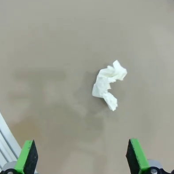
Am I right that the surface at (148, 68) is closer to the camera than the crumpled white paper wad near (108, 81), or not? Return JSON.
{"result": false}
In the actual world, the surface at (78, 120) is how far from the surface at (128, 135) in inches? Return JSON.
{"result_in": 3.9}
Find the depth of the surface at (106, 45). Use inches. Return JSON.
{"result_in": 10.9}
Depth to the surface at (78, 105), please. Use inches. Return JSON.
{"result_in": 10.3}
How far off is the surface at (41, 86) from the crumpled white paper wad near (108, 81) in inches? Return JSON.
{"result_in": 4.1}
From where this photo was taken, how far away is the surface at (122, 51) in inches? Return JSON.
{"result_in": 11.1}
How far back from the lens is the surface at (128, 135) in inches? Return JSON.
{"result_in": 11.0}
